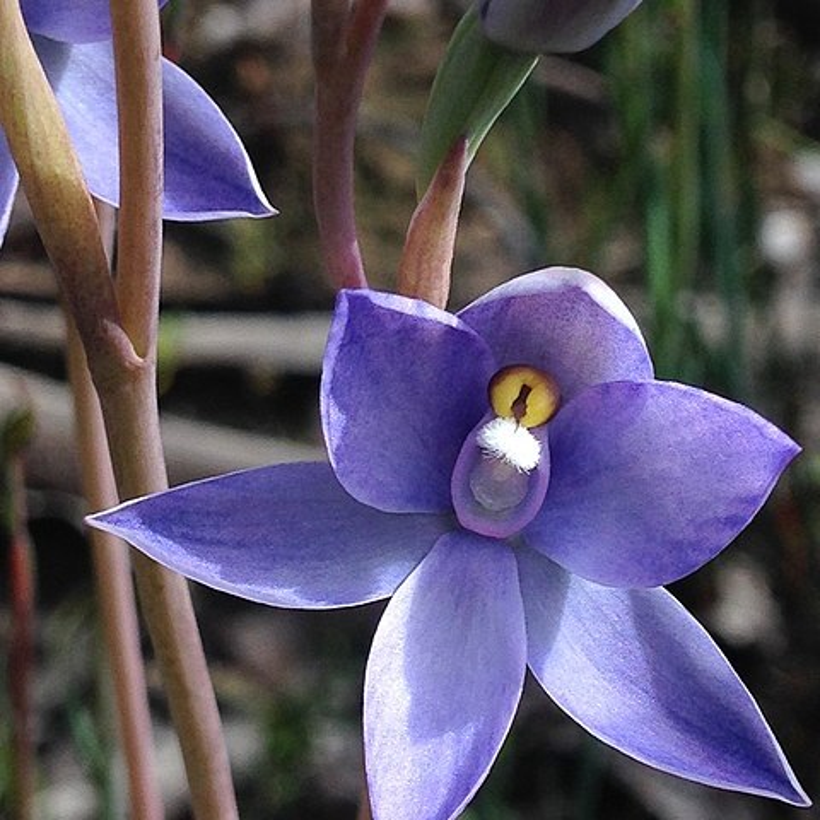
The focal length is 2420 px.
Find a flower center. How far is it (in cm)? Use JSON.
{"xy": [506, 455], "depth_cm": 11.2}
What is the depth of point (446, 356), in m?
0.109
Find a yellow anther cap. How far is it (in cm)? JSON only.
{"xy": [523, 395], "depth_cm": 11.3}
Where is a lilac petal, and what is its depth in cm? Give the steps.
Pixel: (277, 538)
Edges: (89, 518), (424, 552)
Size in pixels = sqrt((424 - 89)^2 + (552 - 518)^2) = 337 px
Real size ≈ 1.5 cm
Distance from the camera = focal length * real size / size in pixels = 2420 * 1.5 / 337 = 10.8 cm
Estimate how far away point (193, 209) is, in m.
0.119
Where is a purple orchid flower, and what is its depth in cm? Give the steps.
Pixel: (504, 535)
Edges: (99, 515), (807, 802)
Size in pixels = sqrt((807 - 99)^2 + (802 - 515)^2) = 764 px
Real size ≈ 3.4 cm
Distance from the camera = focal length * real size / size in pixels = 2420 * 3.4 / 764 = 10.8 cm
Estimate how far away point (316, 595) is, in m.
0.109
